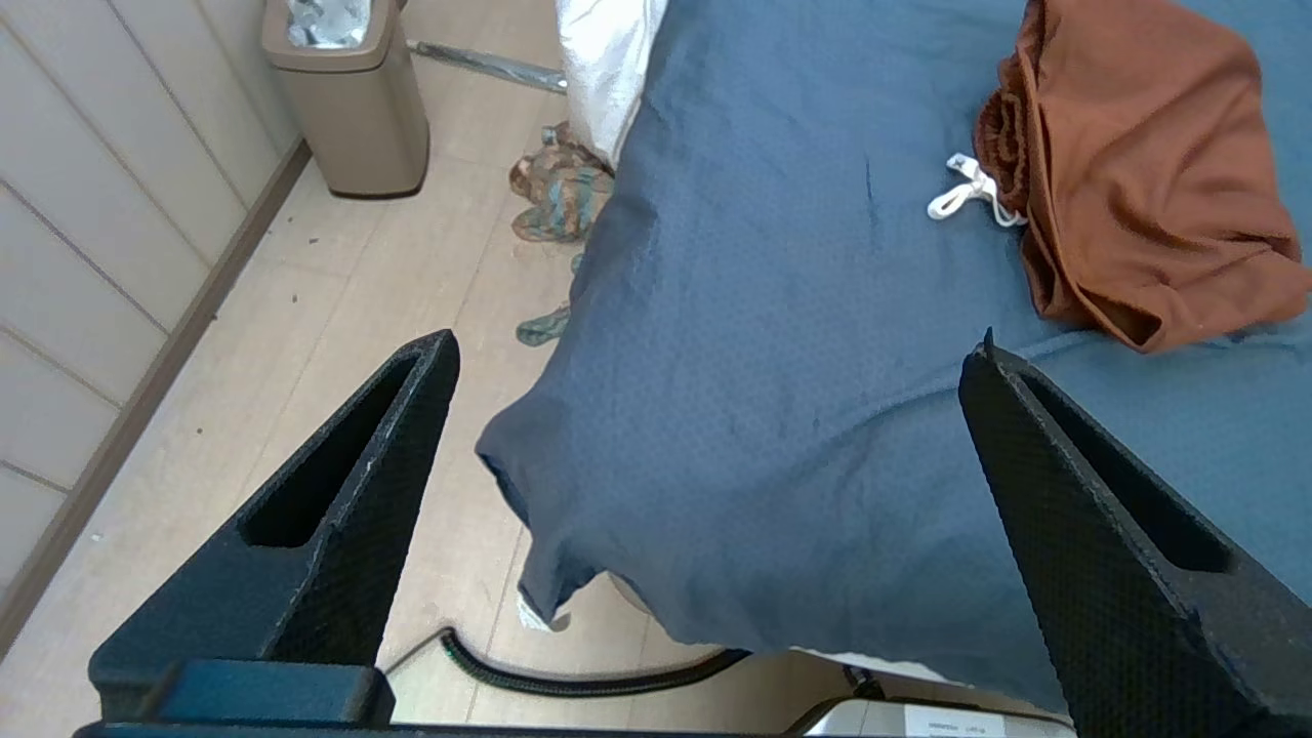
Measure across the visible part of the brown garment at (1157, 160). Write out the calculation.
Actual size ≈ 19.1 cm
Opposite edges: (1001, 200), (1267, 133)
Apparent size = √((1267 − 1001)² + (200 − 133)²) = 274 px
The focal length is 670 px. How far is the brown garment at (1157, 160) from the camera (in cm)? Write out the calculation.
Distance = focal length × actual size / apparent size = 670 × 19.1 / 274 = 46.7 cm
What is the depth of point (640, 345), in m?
0.414
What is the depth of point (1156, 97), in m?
0.469
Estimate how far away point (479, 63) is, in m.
1.292
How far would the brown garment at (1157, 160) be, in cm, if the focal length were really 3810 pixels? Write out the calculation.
Distance = focal length × actual size / apparent size = 3810 × 19.1 / 274 = 265.6 cm
